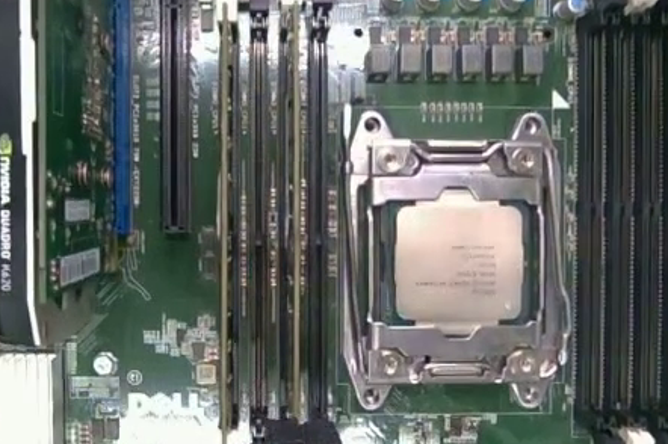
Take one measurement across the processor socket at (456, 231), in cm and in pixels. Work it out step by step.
Physical span: about 8.2 cm
Endpoints: (456, 142), (456, 382)
Apparent span = 382 - 142 = 240 px
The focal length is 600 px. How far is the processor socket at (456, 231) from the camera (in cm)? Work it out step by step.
Depth = focal length * physical span / apparent span = 600 * 8.2 / 240 = 20.5 cm
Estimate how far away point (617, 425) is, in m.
0.201
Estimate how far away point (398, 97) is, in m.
0.208
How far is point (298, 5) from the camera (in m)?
0.188
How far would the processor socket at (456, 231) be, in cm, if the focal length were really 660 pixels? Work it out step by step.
Depth = focal length * physical span / apparent span = 660 * 8.2 / 240 = 22.5 cm
